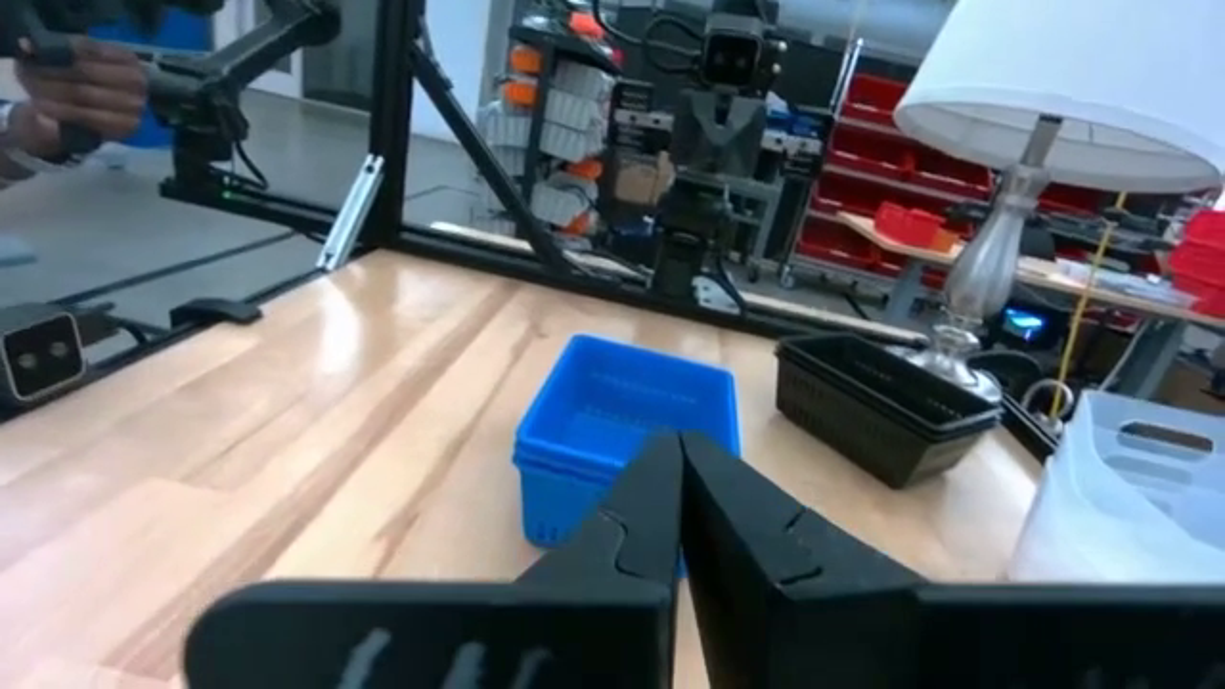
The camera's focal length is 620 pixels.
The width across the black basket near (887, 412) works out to 15.3 cm.
